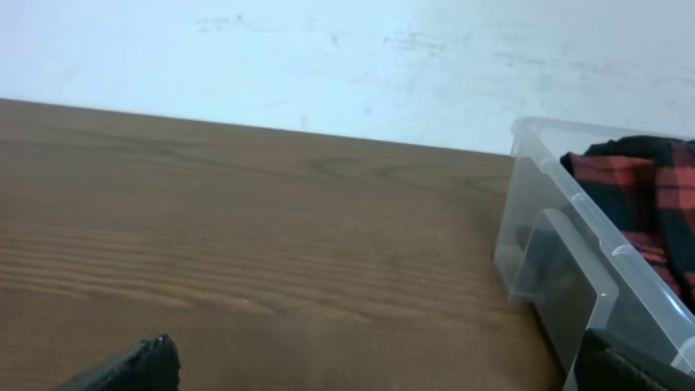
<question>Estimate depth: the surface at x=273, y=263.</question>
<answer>37.0 cm.</answer>
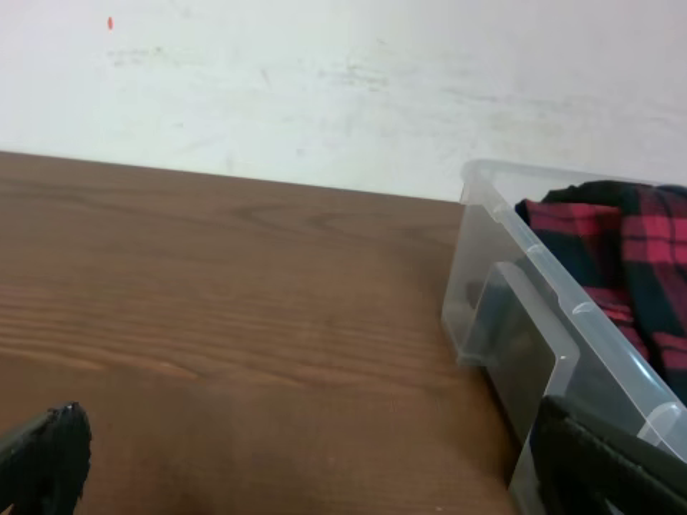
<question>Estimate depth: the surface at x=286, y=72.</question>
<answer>55.4 cm.</answer>
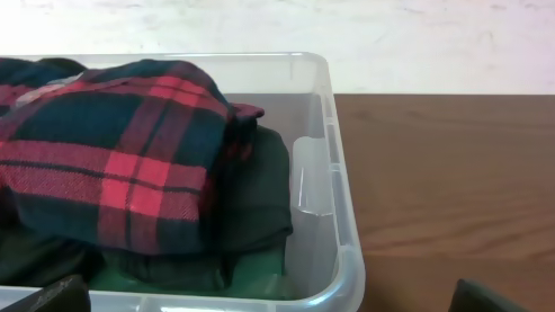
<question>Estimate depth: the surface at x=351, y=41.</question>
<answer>55.1 cm.</answer>
